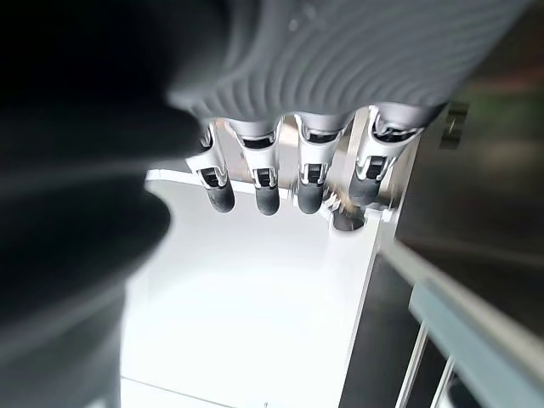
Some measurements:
Query: Is it the surface at (163,137) or the surface at (405,209) that's closer to the camera? Answer in a sentence.
Result: The closer one is the surface at (163,137).
Query: What's the distance to the surface at (420,62) from the camera position? In inches, please. Answer in a sentence.
Result: The surface at (420,62) sits about 2.4 inches away.
Query: How far is it from the surface at (102,346) over to the surface at (121,166)? In inches, please. Tell me briefly.
Result: Straight line: 1.9 inches.
Query: Checking: how far is the surface at (102,346) from my camera right now? In inches, please. Answer in a sentence.
Result: The camera is 2.8 inches from the surface at (102,346).
Query: Estimate how far from the lens the surface at (428,29) is. In inches, please. Answer in a sentence.
Result: The depth is 2.1 inches.
Query: How much is the distance from the surface at (420,62) to the surface at (163,137)? In inches, please. Tell me briefly.
Result: About 2.5 inches.
Query: the surface at (261,138) further from lens than the surface at (121,166)
Answer yes or no.
Result: yes
